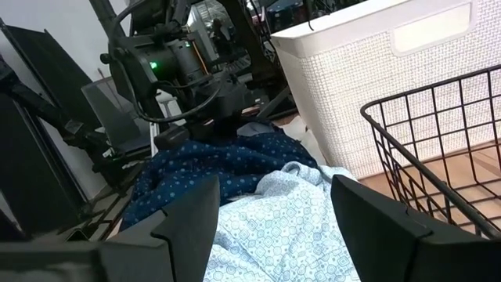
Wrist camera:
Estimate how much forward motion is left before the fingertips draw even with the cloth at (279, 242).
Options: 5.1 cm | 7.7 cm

7.7 cm

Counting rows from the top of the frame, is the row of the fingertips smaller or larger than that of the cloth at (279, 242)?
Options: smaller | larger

smaller

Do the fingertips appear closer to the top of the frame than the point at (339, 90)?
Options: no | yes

no

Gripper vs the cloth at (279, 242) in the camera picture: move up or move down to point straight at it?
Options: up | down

down

